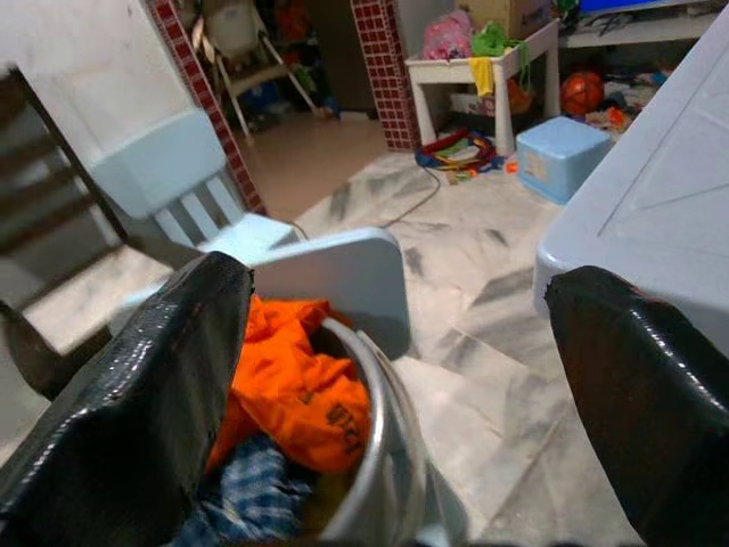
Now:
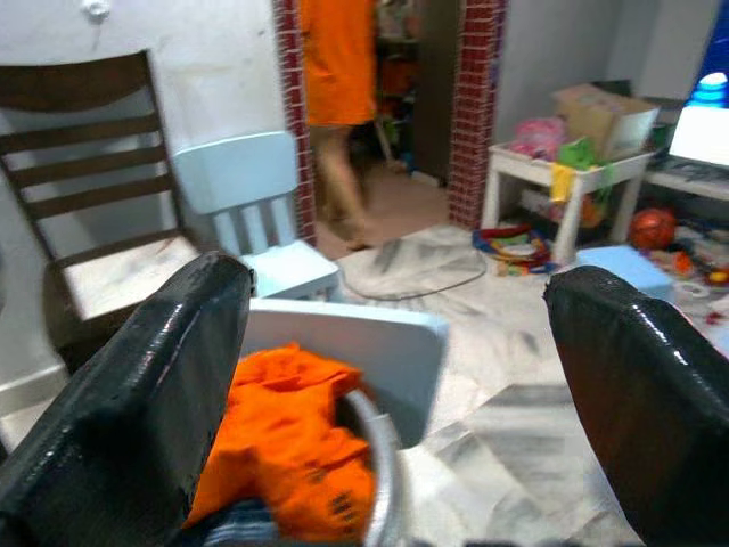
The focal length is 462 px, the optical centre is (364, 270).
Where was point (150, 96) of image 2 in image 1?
[38, 114]
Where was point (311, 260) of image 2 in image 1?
[268, 228]
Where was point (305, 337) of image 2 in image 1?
[265, 287]
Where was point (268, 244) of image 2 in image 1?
[218, 226]
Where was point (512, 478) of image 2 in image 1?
[513, 361]
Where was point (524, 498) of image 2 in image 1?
[529, 375]
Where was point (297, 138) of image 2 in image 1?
[211, 112]
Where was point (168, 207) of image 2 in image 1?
[104, 222]
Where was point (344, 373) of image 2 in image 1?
[310, 306]
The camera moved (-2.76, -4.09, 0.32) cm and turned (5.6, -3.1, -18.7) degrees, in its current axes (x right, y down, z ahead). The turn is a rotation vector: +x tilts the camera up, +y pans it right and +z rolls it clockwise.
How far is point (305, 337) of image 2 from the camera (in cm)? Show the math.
Match in image 1: (265, 287)
Lens distortion: small
With the camera's turn undone = (265, 287) rotated by (-5.6, 3.1, 18.7) degrees = (283, 303)
Disparity in y = 303 − 337 = -34 px
Pixels from centre = 303 − 270 = 33 px
Depth = (focal length × move down − pixels from centre × move ahead) / disparity = (462 × (-4.09) − 33 × 0.32) / (-34) = (-1889.58 − 10.56) / (-34) = -1900.14 / (-34) = 55.9 cm
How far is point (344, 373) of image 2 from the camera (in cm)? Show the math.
Match in image 1: (310, 306)
Lens distortion: small
With the camera's turn undone = (310, 306) rotated by (-5.6, 3.1, 18.7) degrees = (318, 335)
Disparity in y = 335 − 373 = -38 px
Pixels from centre = 335 − 270 = 65 px
Depth = (focal length × move down − pixels from centre × move ahead) / disparity = (462 × (-4.09) − 65 × 0.32) / (-38) = (-1889.58 − 20.8) / (-38) = -1910.38 / (-38) = 50.3 cm
